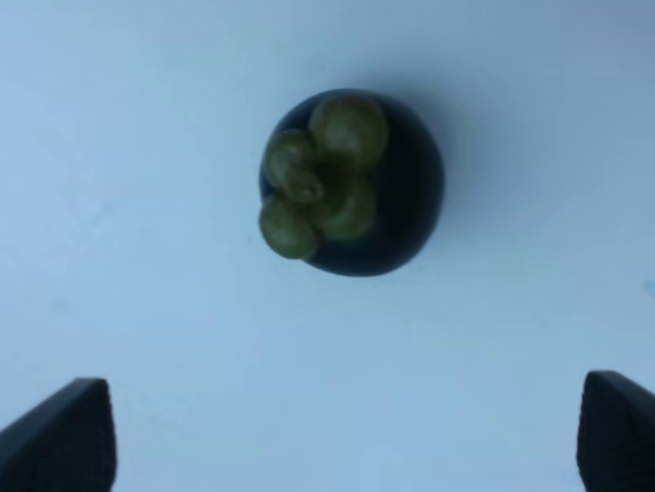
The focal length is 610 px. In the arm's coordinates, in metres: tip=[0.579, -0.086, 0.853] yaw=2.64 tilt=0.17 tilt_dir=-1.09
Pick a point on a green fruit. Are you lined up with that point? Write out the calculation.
Green fruit: at (290, 233)
Where the gripper would land: (375, 276)
Offset right in the picture ≈ -0.024 m
Offset up in the picture ≈ 0.017 m
Picture right, in the arm's axes = (cos(yaw), sin(yaw)) = (cos(2.64), sin(2.64)) = (-0.877, 0.481)
Picture up, in the arm's axes = (-sin(yaw), cos(yaw)) = (-0.481, -0.877)
Move = offset right · picture right + offset up · picture up = -0.024 · (-0.877, 0.481) + 0.017 · (-0.481, -0.877) = (0.013, -0.026) m
Goal = tip + move = (0.579, -0.086) + (0.013, -0.026) = (0.592, -0.112) m
Length of the move = √(0.013² + (-0.026)²) = 0.029 m
Lined up (within 0.02 m)? 0.029 ≥ 0.02, so no
